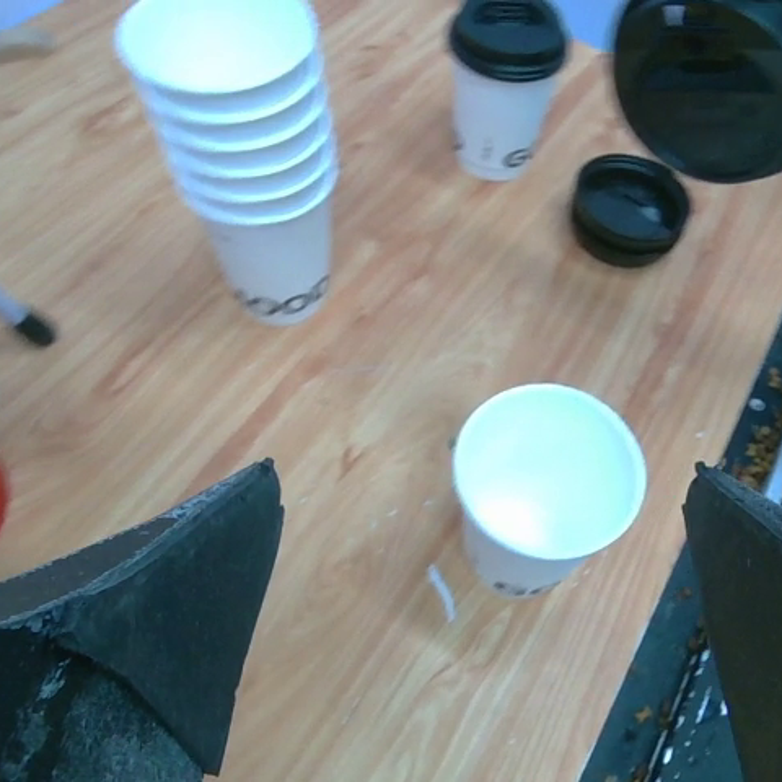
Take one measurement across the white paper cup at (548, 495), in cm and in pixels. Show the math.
Real span ≈ 8.7 cm
Opposite edges: (480, 405), (593, 555)
Span in pixels = √((593 − 480)² + (555 − 405)²) = 188 px
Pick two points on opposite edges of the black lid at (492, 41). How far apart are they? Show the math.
Real span ≈ 8.2 cm
Opposite edges: (450, 41), (566, 41)
Span in pixels = 566 − 450 = 116 px
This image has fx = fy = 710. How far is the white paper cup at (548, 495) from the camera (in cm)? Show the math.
Distance from the camera = focal length × real span / span in pixels = 710 × 8.7 / 188 = 32.9 cm
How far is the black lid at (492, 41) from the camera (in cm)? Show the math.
Distance from the camera = focal length × real span / span in pixels = 710 × 8.2 / 116 = 50.2 cm
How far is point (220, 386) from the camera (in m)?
0.46
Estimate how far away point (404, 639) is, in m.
0.38
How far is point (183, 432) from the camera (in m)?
0.43
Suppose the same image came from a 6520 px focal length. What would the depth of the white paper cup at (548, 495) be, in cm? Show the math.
Distance from the camera = focal length × real span / span in pixels = 6520 × 8.7 / 188 = 301.7 cm
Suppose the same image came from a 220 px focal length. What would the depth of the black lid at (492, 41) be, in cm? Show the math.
Distance from the camera = focal length × real span / span in pixels = 220 × 8.2 / 116 = 15.6 cm
